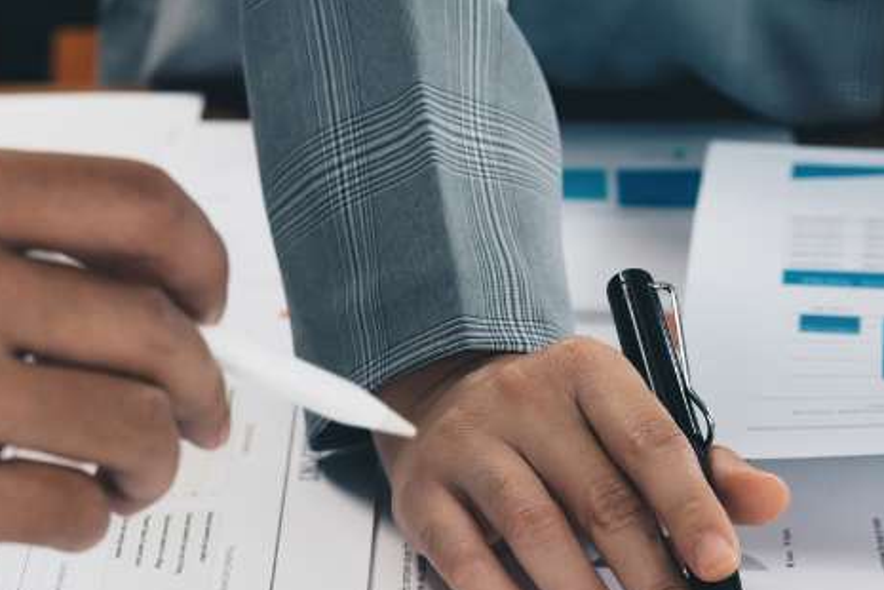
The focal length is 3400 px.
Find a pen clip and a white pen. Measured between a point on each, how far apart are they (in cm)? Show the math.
Pen clip: at (683, 358), depth ≈ 87.8 cm
White pen: at (221, 341), depth ≈ 74.2 cm
Difference across the image ≈ 10.1 cm
Depth difference = 87.8 - 74.2 = 13.6 cm
Straight-line distance = sqrt(difference across the image^2 + depth difference^2) = sqrt(10.1^2 + 13.6^2) = 16.9 cm
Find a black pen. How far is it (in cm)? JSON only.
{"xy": [691, 417], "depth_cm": 86.5}
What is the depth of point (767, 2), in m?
1.09
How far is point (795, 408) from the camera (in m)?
0.90
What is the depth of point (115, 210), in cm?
70.8
